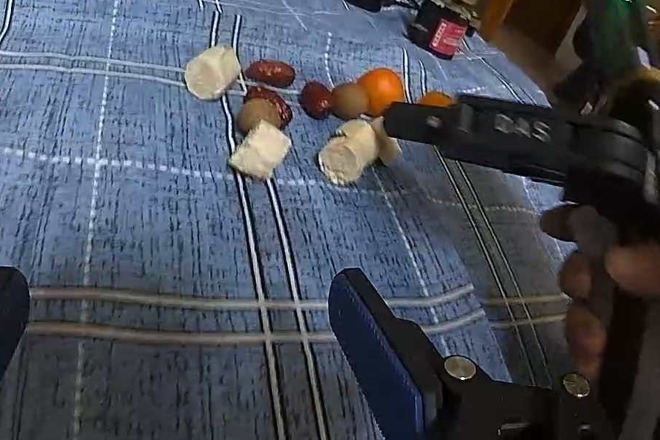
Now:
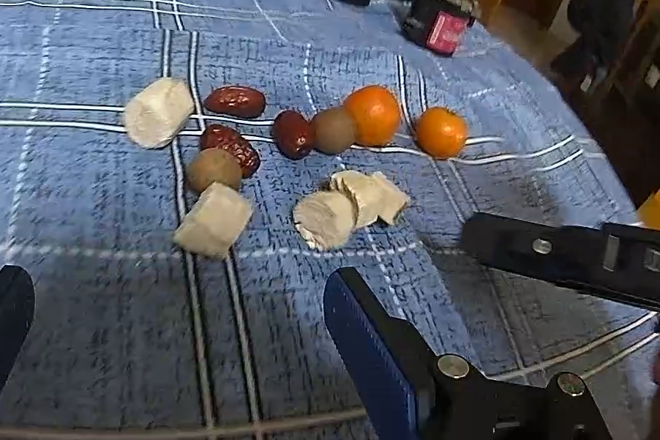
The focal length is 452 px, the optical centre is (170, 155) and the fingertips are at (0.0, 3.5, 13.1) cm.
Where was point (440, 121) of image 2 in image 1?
[437, 101]
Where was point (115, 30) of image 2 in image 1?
[173, 8]
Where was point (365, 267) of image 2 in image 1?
[376, 203]
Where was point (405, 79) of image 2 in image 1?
[408, 69]
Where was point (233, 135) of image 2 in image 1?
[272, 93]
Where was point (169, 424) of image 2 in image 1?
[230, 295]
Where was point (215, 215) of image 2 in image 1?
[265, 140]
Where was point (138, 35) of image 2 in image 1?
[192, 13]
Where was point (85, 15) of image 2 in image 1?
out of view
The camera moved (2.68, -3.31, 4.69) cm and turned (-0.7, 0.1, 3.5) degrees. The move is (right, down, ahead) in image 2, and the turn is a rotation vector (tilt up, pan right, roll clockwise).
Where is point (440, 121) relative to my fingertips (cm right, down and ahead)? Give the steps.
Match in image 1: (437, 101)
Lens distortion: too large to triangulate
Depth by eye ≈ 23.1 cm
Right of the camera ≈ 15.9 cm
Down from the camera ≈ -2.0 cm
Offset = (right, down, depth) − fingertips = (15.9, -2.0, 23.1) − (0.0, 3.5, 13.1) = (15.9, -5.5, 10.0) cm
Between the fingers? no
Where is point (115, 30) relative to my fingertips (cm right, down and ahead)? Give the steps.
Match in image 1: (173, 8)
Lens distortion: small
Without the rotation = (173, 8) rotated by (0.7, -0.1, -3.5) degrees = (163, 2)
Disparity in x = 163 − 115 = 48 px
Pixels from centre = 163 − 170 = -7 px
Depth = (focal length × move right − pixels from centre × move ahead) ÷ disparity = (452 × 2.68 − (-7) × 4.69) ÷ 48 = (1211.36 − (-32.83)) ÷ 48 = 1244.19 ÷ 48 = 25.9 cm
Right of the camera ≈ -3.3 cm
Down from the camera ≈ -7.4 cm
Offset = (right, down, depth) − fingertips = (-3.3, -7.4, 25.9) − (0.0, 3.5, 13.1) = (-3.3, -10.9, 12.8) cm
Between the fingers? no
